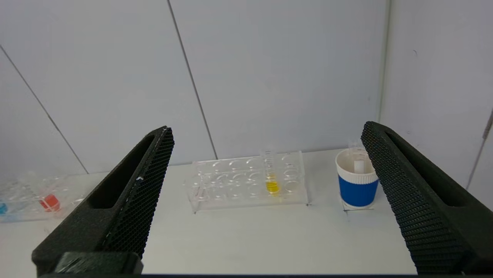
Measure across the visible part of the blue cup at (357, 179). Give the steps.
Physical size ≈ 11.3 cm
Endpoints: (353, 147), (362, 209)
Size in the image = √((362 − 353)² + (209 − 147)²) = 63 px
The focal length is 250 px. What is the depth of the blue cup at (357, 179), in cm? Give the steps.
Distance = focal length × physical size / size in the image = 250 × 11.3 / 63 = 44.8 cm
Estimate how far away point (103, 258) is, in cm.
6.1
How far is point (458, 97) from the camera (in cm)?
31.9
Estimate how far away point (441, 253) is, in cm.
7.2
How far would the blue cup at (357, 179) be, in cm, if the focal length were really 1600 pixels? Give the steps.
Distance = focal length × physical size / size in the image = 1600 × 11.3 / 63 = 287.0 cm
